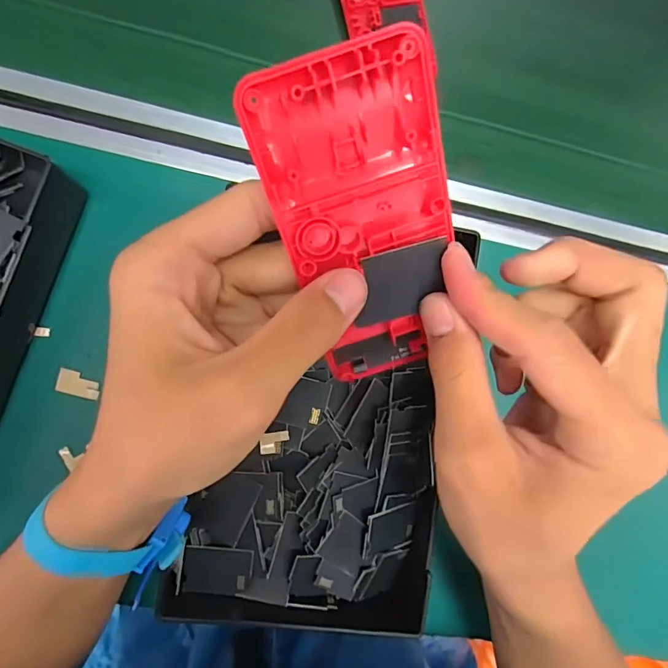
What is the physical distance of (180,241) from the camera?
5.83 inches

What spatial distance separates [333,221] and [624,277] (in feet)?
0.36

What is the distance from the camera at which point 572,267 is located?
166mm

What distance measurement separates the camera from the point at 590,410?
5.61 inches

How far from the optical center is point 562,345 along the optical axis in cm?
14.4

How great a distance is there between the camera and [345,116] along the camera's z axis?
0.477 ft

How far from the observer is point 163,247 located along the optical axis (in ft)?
0.48

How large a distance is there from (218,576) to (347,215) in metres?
0.24

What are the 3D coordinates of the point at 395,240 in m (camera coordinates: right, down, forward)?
(0.023, -0.035, 0.165)

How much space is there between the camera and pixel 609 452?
141 mm

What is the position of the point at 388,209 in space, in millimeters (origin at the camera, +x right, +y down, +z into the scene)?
(20, -45, 160)

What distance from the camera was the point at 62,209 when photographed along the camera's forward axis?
0.895 ft

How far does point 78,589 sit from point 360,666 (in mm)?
246

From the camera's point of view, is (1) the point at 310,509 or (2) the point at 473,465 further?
(1) the point at 310,509

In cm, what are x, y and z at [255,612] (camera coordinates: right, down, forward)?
(-5.0, 17.6, 27.8)

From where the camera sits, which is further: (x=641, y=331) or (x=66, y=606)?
(x=66, y=606)

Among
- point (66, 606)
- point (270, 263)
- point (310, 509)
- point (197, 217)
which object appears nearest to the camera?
point (197, 217)

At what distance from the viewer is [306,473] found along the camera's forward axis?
27.5cm

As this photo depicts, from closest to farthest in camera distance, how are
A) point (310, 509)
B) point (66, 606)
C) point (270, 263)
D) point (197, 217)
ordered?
point (197, 217) → point (270, 263) → point (66, 606) → point (310, 509)

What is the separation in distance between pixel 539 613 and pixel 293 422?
6.09 inches

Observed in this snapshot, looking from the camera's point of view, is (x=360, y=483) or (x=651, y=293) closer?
(x=651, y=293)

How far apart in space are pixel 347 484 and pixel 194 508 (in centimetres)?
9.6

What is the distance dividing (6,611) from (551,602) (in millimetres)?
251
